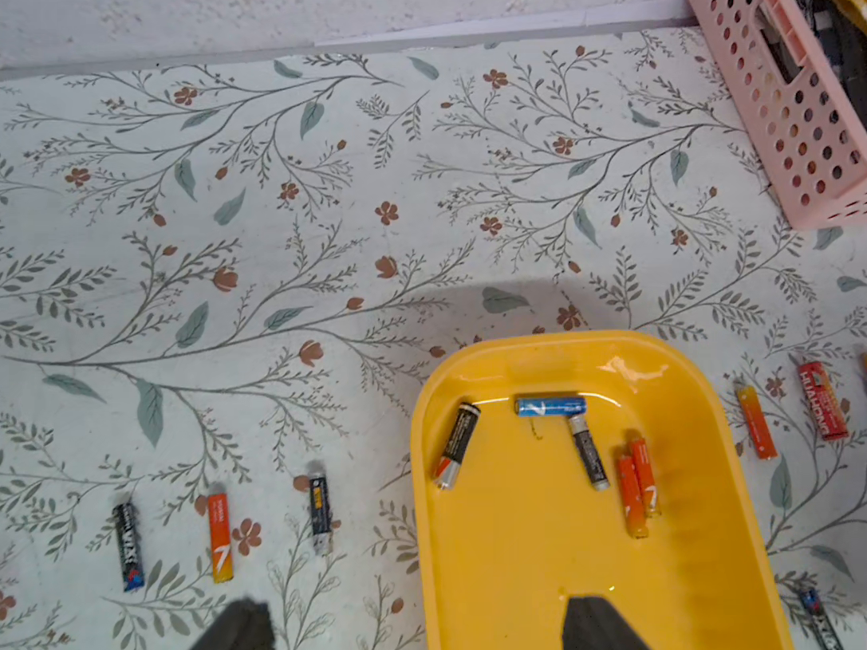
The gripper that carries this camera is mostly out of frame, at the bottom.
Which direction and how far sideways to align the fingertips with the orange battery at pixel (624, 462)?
Roughly 11.4 cm right.

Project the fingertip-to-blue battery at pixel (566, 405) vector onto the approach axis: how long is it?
About 20.6 cm.

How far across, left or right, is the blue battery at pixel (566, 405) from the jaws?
Maybe 8.1 cm right.

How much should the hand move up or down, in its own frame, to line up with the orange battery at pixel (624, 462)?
It's 12.4 cm down.

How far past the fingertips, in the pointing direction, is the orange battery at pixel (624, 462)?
18.5 cm more.

